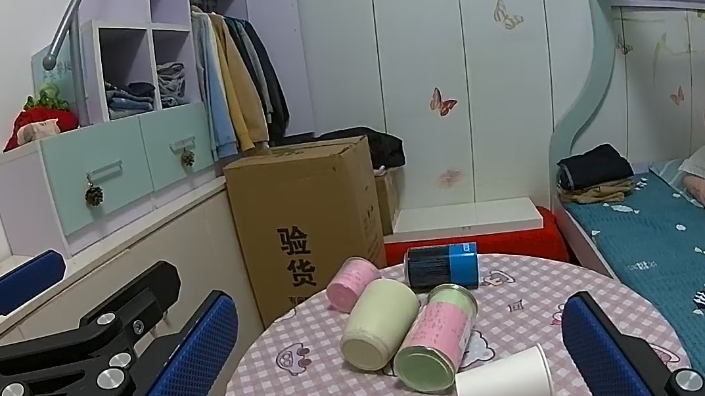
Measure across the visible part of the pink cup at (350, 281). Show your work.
True span ≈ 8.8 cm
Edges: (331, 304), (369, 261)
Apparent span = √((369 − 331)² + (304 − 261)²) = 57 px
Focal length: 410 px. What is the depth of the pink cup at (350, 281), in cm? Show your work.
Distance = focal length × true span / apparent span = 410 × 8.8 / 57 = 63.3 cm
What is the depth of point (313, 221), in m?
1.270
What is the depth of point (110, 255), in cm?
76.8
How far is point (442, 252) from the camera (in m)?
0.609
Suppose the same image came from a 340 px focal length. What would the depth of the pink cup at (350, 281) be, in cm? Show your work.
Distance = focal length × true span / apparent span = 340 × 8.8 / 57 = 52.5 cm
